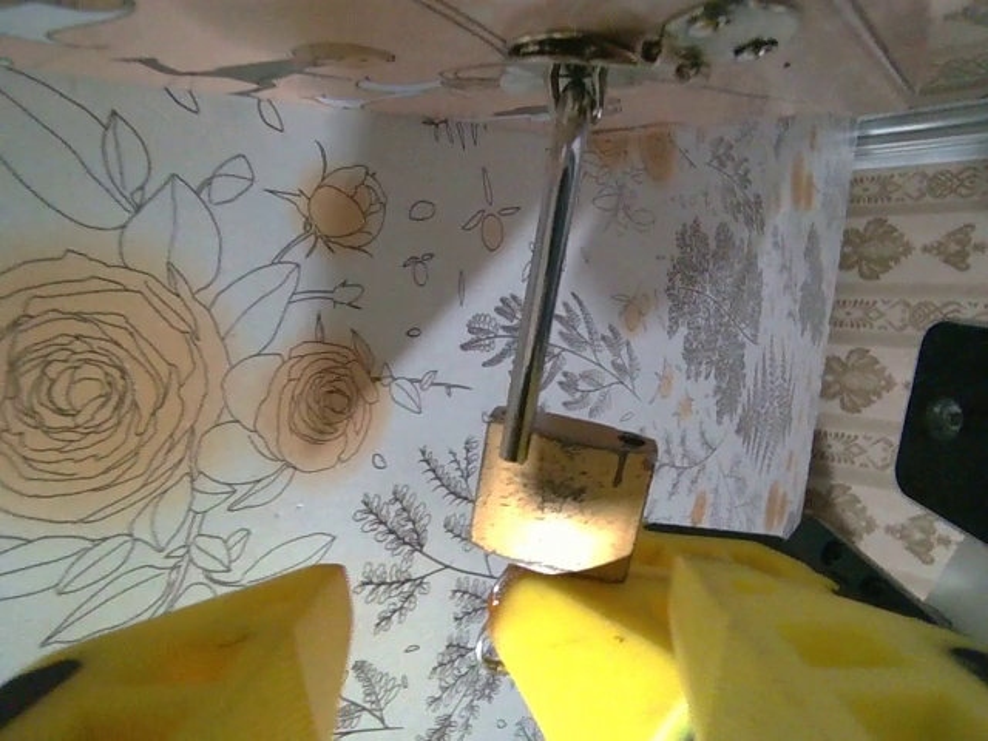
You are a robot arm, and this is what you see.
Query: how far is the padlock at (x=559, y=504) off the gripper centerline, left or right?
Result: right by 0.3 inches
